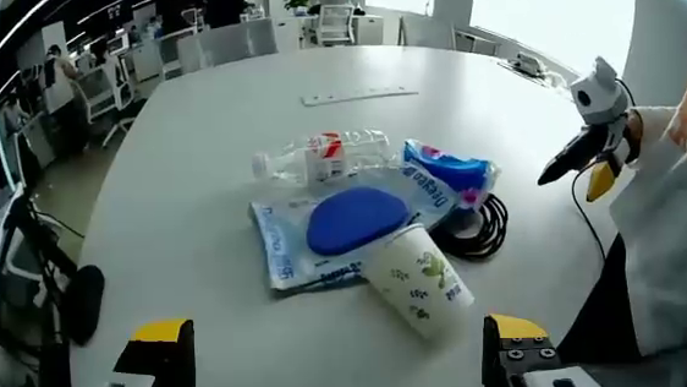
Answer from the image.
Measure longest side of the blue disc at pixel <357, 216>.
0.110 m
